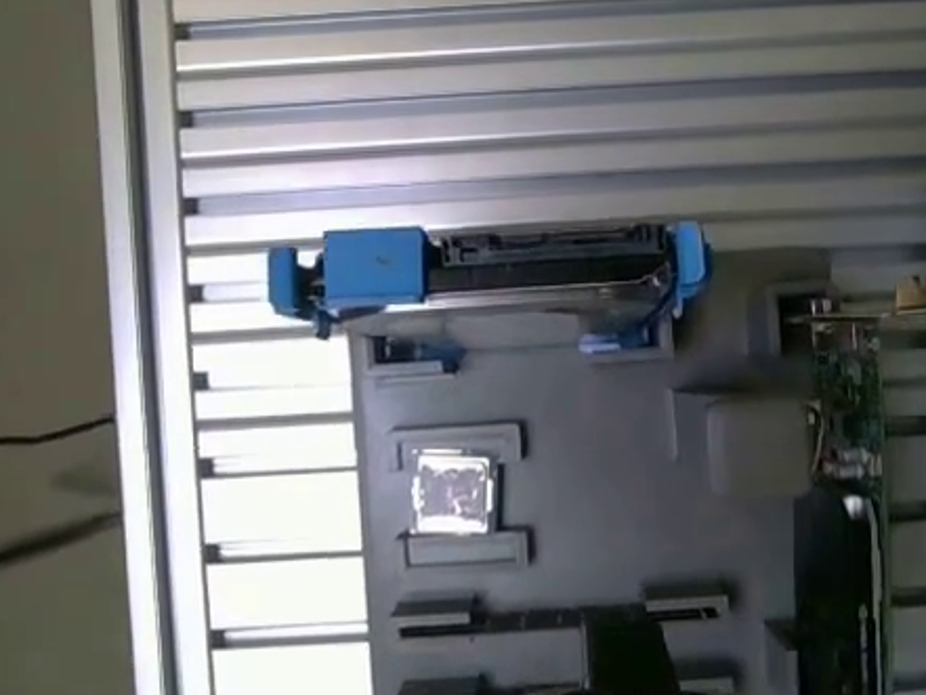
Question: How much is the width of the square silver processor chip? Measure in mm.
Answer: 35 mm.

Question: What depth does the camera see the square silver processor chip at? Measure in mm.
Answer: 359 mm.

